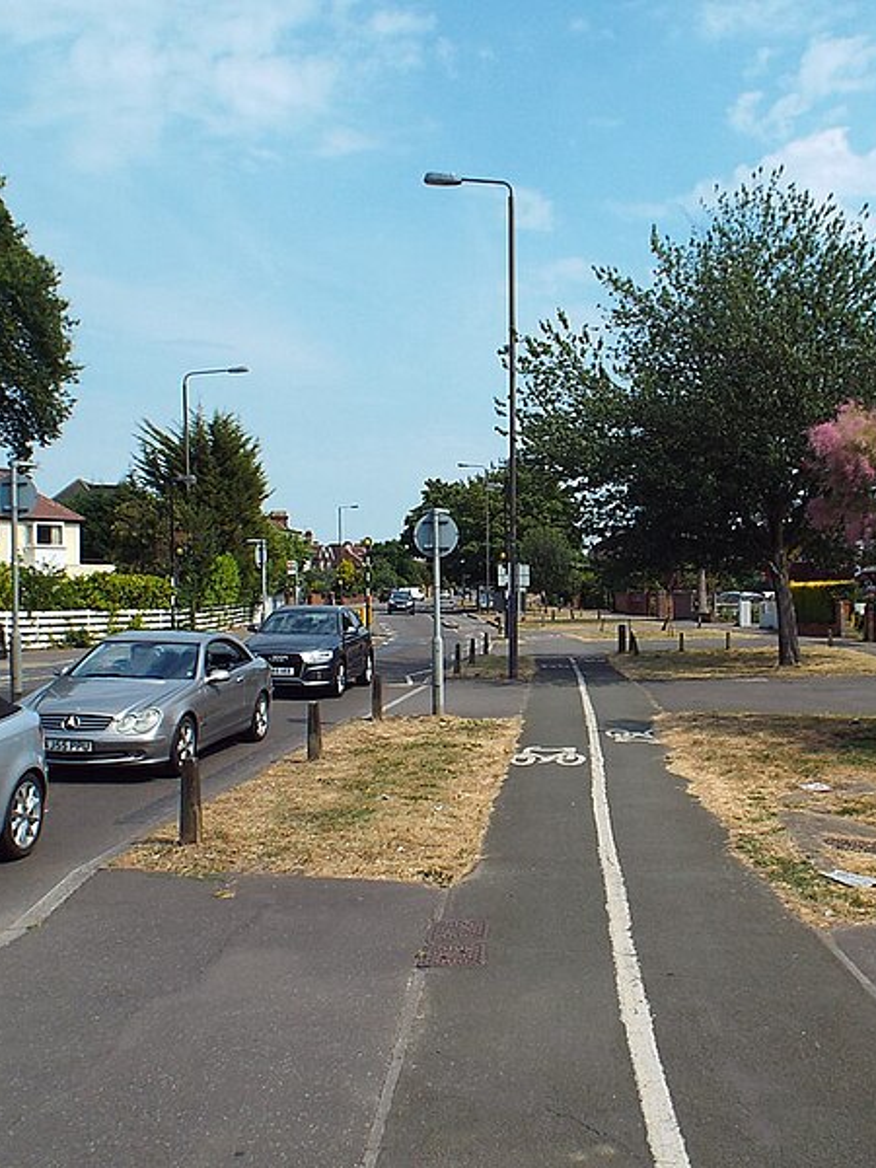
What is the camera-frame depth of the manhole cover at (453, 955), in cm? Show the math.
Opposite edges: (417, 958), (484, 955)
Actual size parallel to the image plane: about 35.6 cm
Size in the image = sqrt((484 - 417)^2 + (958 - 955)^2) = 67 px
Focal length: about 1200 px
Distance = focal length * actual size / size in the image = 1200 * 35.6 / 67 = 637.6 cm
